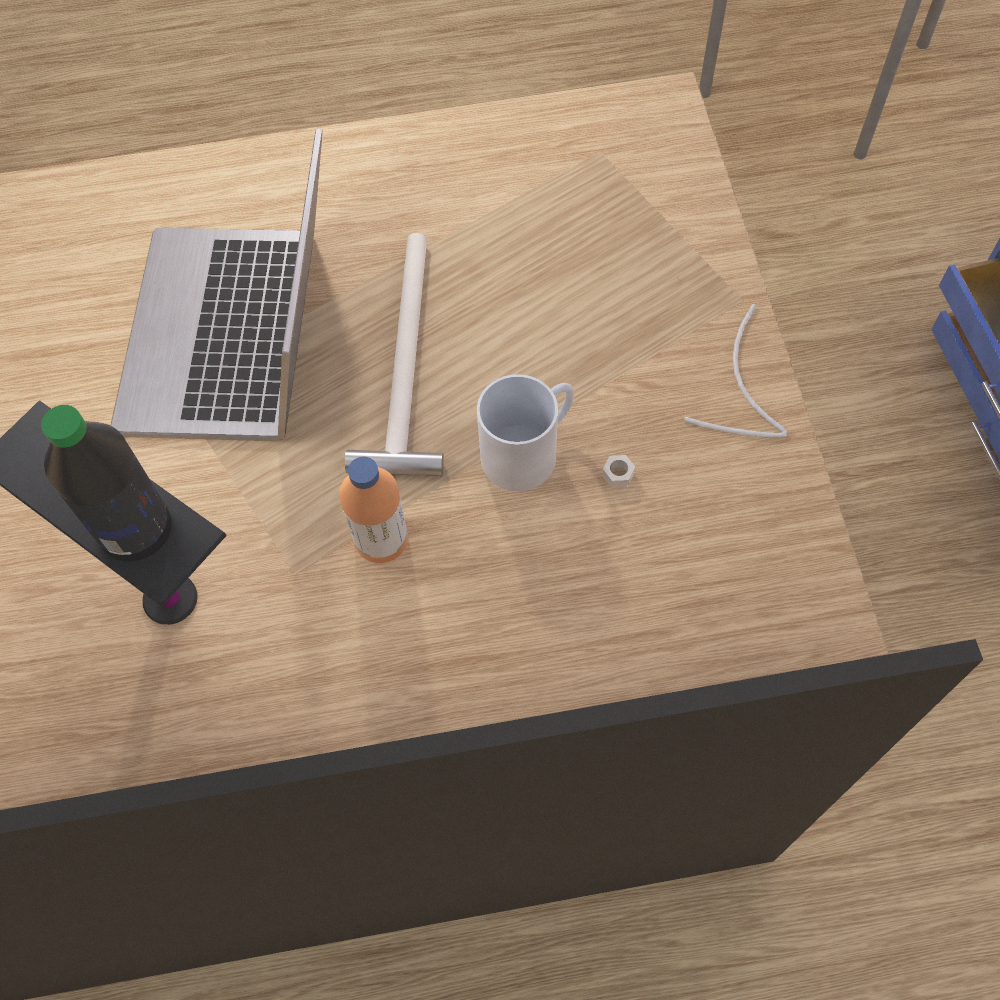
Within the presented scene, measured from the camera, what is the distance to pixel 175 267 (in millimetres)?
1503

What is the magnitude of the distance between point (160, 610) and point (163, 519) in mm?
280

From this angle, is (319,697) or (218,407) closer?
(319,697)

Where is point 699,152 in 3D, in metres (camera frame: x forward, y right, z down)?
(1.583, 0.263, -0.459)

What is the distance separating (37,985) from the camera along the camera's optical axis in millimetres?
1811

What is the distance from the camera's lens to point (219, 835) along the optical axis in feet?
3.810

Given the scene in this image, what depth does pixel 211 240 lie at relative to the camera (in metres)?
1.520

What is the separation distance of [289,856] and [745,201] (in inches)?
72.14

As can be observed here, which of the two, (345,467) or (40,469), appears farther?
(345,467)

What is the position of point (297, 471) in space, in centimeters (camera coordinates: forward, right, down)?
(138.3, -23.4, -3.3)

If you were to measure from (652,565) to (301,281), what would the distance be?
0.493m

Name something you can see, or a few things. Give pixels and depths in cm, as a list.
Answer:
- laptop (218,330): 145.8 cm

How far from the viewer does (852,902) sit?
1.957 metres

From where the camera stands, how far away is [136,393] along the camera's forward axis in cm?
142.1

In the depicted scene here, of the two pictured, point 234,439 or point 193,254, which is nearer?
point 234,439

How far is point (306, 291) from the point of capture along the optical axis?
1497mm

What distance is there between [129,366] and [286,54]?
1657 millimetres

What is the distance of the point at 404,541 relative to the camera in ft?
4.340
